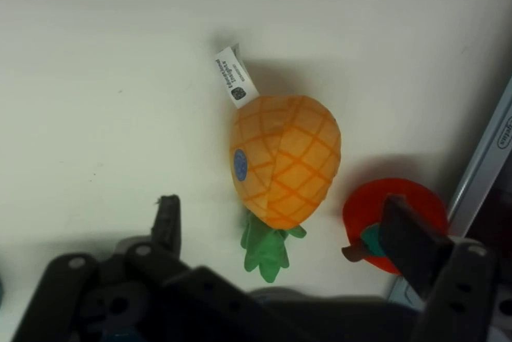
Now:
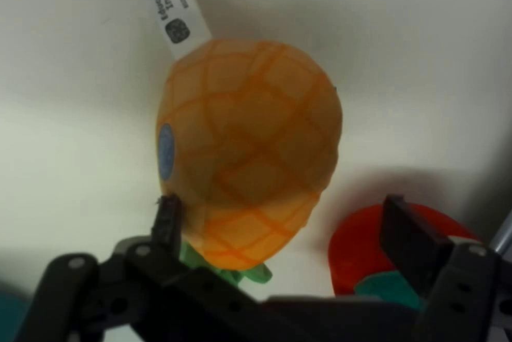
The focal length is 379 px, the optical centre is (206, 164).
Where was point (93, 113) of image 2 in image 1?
[184, 141]
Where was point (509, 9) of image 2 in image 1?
[447, 47]
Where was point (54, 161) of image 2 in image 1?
[159, 173]
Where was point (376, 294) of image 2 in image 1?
[373, 237]
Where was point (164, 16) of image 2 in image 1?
[230, 86]
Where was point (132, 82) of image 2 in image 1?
[207, 120]
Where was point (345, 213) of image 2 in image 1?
[353, 189]
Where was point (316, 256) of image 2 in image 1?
[335, 219]
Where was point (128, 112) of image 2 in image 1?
[205, 138]
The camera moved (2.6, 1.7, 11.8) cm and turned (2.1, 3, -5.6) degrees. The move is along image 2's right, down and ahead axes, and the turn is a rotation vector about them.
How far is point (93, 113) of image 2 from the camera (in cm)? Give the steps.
In image 1: (184, 141)
Lens distortion: small
With the camera's turn undone = (184, 141) rotated by (-2.1, -3, 5.6) degrees = (166, 152)
Disparity in x = 166 - 93 = 73 px
Pixels from centre = 166 - 206 = -40 px
Depth = (focal length · move right - pixels from centre · move ahead) / disparity = (379 · 2.6 - (-40) · 11.8) / 73 = (985.4 - (-472)) / 73 = 1457.4 / 73 = 20.0 cm
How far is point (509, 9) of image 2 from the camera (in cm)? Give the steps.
In image 1: (447, 47)
Lens distortion: small
With the camera's turn undone = (447, 47) rotated by (-2.1, -3, 5.6) degrees = (427, 87)
Disparity in x = 427 - 509 = -82 px
Pixels from centre = 427 - 206 = 221 px
Depth = (focal length · move right - pixels from centre · move ahead) / disparity = (379 · 2.6 - 221 · 11.8) / (-82) = (985.4 - 2607.8) / (-82) = -1622.4 / (-82) = 19.8 cm
